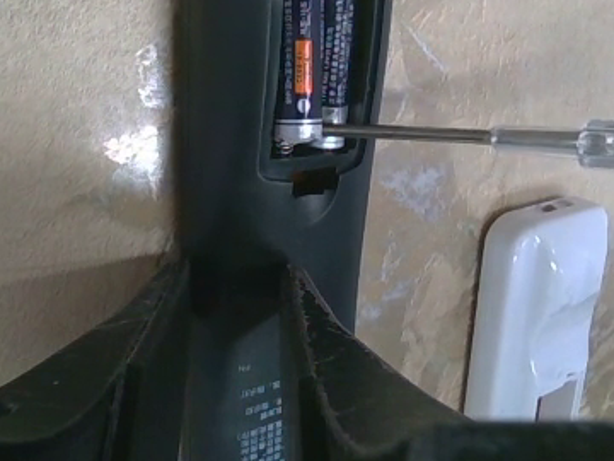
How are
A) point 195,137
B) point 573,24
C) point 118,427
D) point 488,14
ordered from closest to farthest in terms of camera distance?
point 118,427
point 195,137
point 488,14
point 573,24

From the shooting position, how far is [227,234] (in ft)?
0.460

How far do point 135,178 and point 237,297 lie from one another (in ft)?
0.112

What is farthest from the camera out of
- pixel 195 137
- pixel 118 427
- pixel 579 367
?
pixel 579 367

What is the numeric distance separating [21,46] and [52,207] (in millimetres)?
32

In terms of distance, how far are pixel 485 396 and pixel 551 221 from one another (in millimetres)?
62

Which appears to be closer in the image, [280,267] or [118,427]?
[118,427]

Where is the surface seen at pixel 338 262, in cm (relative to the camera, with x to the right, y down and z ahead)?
(0.7, 0.7, 16.0)

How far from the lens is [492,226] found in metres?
0.210

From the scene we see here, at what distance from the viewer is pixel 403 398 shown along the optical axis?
0.082m

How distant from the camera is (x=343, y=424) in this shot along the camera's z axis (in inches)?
2.77

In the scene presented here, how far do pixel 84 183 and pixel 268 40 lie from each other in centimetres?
4.8

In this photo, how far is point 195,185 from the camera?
0.139 meters

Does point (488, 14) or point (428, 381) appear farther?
point (428, 381)

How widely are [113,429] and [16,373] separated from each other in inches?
2.98

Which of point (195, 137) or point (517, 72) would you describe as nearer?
point (195, 137)

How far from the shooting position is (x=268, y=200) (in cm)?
14.0

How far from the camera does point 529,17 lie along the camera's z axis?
19.4 cm

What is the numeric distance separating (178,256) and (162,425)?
4.8 centimetres

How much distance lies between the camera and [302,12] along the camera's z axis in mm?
129

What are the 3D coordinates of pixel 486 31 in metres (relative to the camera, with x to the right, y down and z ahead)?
(0.051, -0.056, 0.186)

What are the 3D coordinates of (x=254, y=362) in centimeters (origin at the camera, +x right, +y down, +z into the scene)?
(-1.2, 3.0, 15.7)

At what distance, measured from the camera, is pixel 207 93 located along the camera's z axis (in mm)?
130
